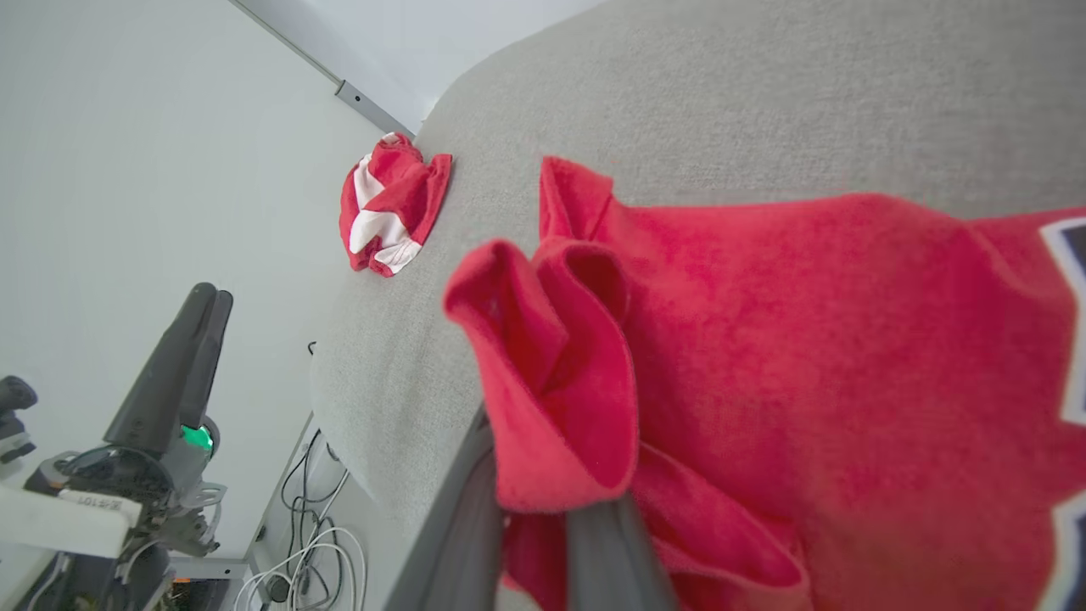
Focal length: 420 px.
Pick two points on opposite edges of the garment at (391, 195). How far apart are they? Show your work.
Real size ≈ 13.5 cm
Edge pixels: (359, 269), (413, 146)
Size in pixels = √((413 - 359)² + (269 - 146)²) = 134 px
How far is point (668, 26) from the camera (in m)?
0.28
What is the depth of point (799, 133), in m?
0.18
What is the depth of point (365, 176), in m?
0.42
